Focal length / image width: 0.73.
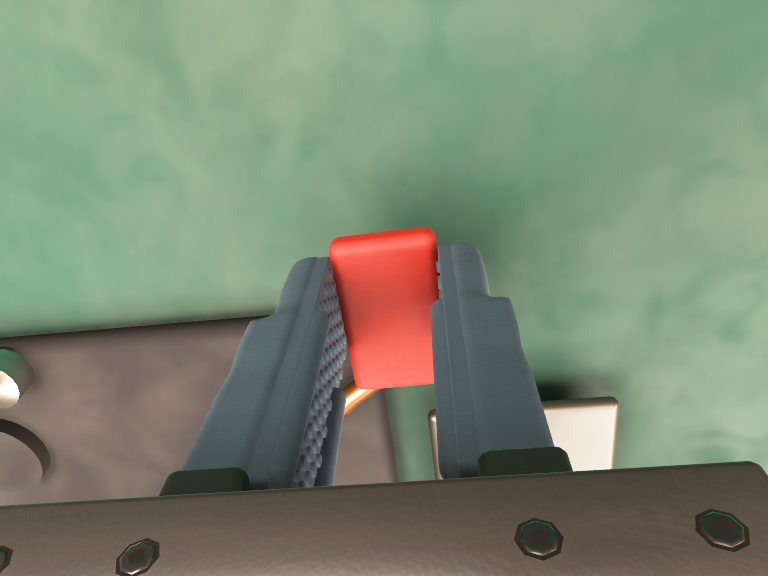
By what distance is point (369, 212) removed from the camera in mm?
189

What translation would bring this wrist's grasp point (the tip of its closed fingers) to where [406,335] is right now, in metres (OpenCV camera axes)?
(0.005, 0.011, 0.001)

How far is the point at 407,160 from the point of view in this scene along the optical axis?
17.9cm

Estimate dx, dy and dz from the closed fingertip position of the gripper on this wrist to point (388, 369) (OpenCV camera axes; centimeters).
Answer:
(0.0, 2.1, 0.7)

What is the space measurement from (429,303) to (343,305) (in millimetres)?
23

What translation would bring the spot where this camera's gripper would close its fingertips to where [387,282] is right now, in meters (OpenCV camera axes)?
(-0.001, -0.004, -0.007)

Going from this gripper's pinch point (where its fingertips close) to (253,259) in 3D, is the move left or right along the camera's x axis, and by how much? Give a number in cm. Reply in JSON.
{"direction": "left", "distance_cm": 4.8}

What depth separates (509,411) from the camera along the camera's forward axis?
0.287 ft

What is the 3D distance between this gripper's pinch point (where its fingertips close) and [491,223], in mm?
55

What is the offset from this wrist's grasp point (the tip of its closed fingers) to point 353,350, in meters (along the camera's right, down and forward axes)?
(-0.010, 0.015, 0.004)

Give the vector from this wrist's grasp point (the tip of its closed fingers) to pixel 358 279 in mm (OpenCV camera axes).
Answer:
(-8, -4, -7)

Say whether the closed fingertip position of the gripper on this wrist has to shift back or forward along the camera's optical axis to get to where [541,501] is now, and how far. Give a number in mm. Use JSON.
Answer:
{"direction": "back", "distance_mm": 92}

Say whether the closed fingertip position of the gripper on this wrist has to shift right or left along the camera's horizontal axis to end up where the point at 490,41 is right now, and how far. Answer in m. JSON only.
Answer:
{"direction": "right", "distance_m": 0.029}

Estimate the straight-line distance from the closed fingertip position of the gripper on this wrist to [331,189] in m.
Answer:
0.050

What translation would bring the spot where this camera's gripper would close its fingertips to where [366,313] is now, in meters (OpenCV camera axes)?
(-0.006, 0.005, -0.002)

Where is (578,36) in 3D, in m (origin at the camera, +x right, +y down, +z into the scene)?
(0.055, -0.071, 0.160)

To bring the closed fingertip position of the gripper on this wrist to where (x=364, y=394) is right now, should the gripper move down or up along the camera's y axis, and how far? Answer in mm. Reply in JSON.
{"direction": "down", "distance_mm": 36}

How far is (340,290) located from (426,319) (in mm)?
24

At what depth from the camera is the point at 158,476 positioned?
238mm

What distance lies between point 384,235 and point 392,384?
46 millimetres
